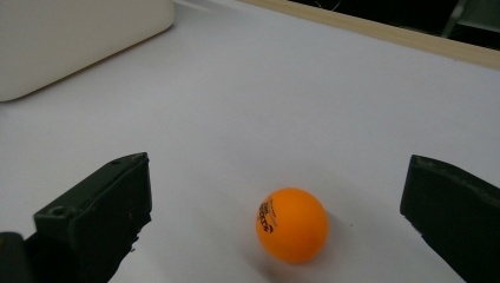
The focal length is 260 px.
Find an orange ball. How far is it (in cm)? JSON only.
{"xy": [293, 218], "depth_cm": 12.8}
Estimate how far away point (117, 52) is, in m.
0.325
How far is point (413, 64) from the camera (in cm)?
26.4
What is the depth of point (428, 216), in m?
0.081
